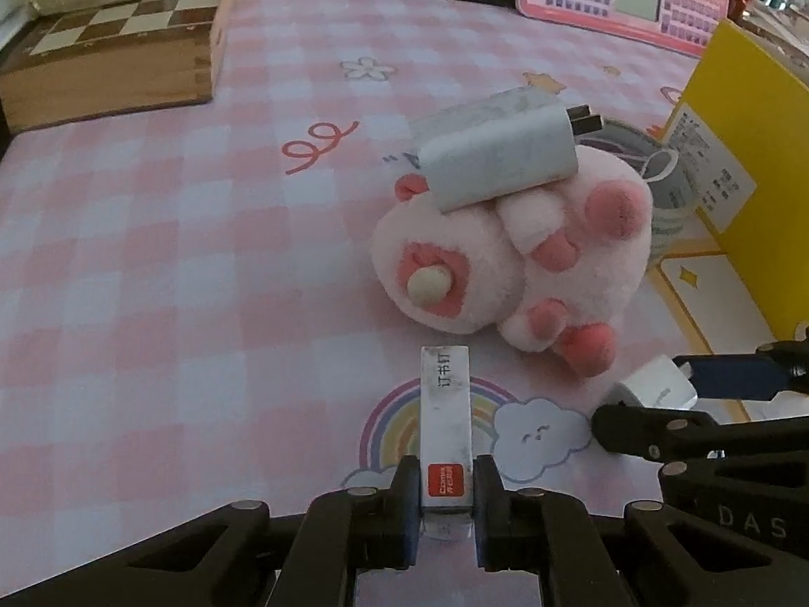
Using depth, how far is the staple box at [445, 419] from the table at [132, 278]?
Options: 5 cm | 9 cm | 15 cm | 26 cm
15 cm
Would the staple box at [445, 419] make it through a 3 cm-wide passage?
Options: No | Yes
Yes
How do the table at [132, 278] and the staple box at [445, 419] compare, which is closer to the camera?
Options: the table | the staple box
the staple box
